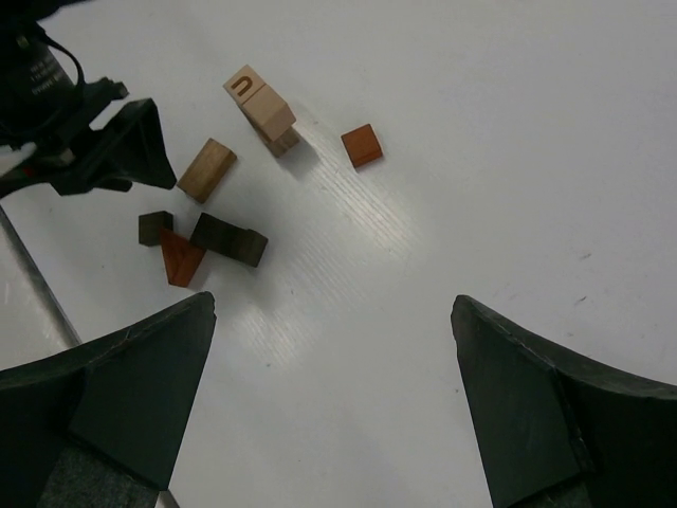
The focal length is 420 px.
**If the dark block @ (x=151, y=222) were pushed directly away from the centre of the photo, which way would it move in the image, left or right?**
left

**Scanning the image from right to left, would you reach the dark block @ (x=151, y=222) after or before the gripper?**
after

